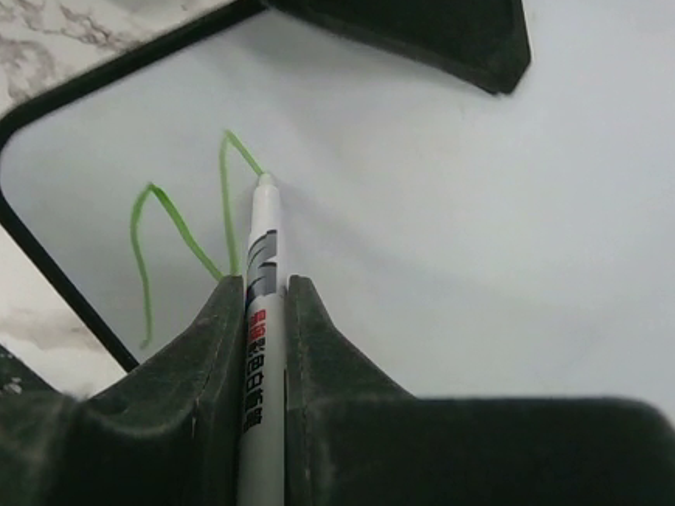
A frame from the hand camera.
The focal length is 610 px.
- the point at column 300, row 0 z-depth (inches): 5
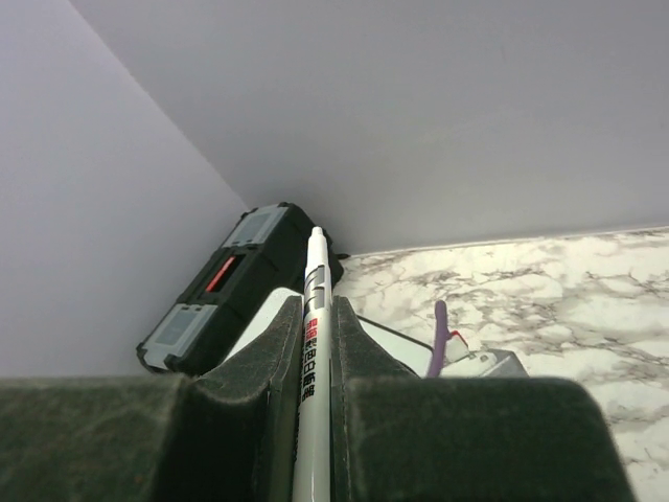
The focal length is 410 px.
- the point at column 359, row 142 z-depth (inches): 29
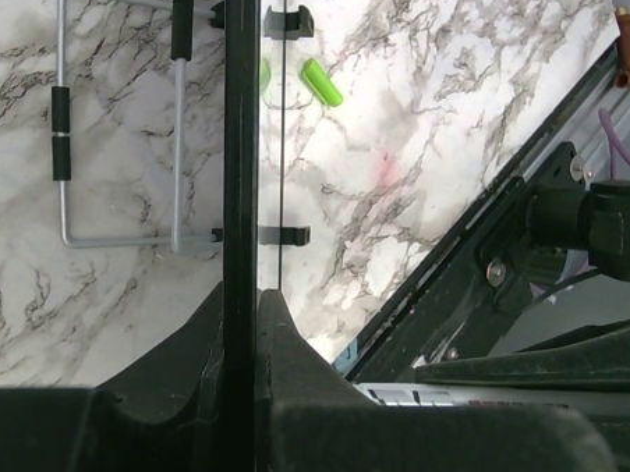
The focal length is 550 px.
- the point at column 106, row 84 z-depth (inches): 13
